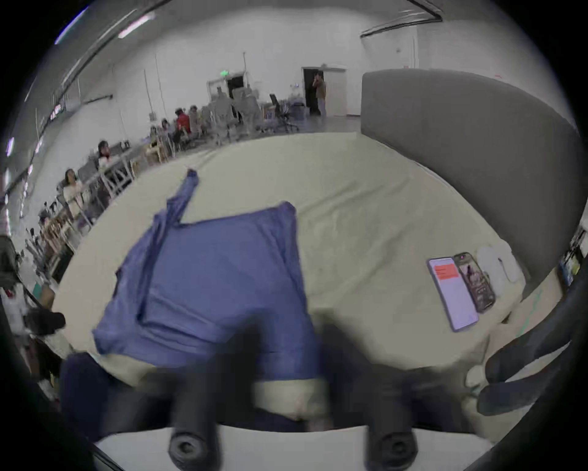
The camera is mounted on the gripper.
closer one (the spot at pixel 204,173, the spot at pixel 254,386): the spot at pixel 254,386
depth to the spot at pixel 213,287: 12.6in
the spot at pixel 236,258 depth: 14.6in
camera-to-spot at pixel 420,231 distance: 14.3in
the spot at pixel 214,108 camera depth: 109.0in
